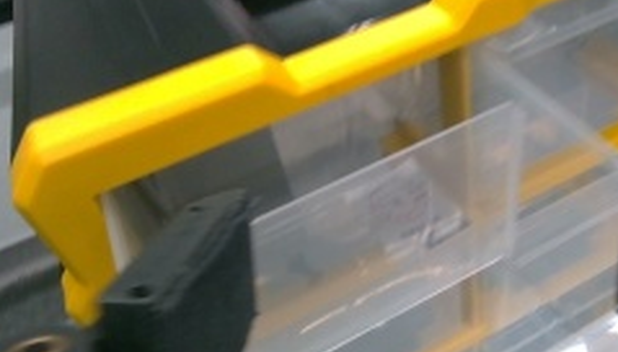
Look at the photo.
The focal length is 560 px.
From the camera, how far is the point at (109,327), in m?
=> 0.070 m
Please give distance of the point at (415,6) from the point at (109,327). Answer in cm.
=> 14.0 cm
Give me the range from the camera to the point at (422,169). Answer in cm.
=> 15.9 cm
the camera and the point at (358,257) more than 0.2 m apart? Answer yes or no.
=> no
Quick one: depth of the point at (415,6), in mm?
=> 176 mm
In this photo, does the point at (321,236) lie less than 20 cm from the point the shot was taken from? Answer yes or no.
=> yes
